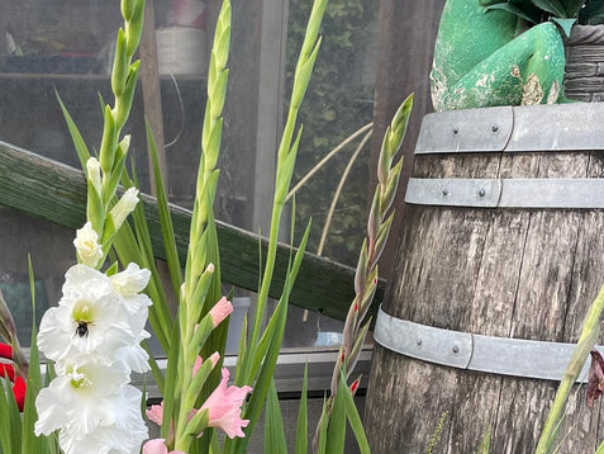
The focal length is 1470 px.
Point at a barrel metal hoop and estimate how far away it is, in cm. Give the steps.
Pixel: (475, 350)
Edge pixels: (374, 332), (586, 368)
Span in pixels = √((586 − 374)² + (368 − 332)²) = 215 px
Physical span ≈ 42.7 cm
Distance from the camera = focal length × physical span ÷ span in pixels = 1470 × 42.7 ÷ 215 = 291.9 cm
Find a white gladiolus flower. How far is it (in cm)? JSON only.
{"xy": [96, 374], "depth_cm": 220.4}
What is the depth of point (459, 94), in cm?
302.7
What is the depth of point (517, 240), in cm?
285.2
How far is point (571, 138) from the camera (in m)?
2.788
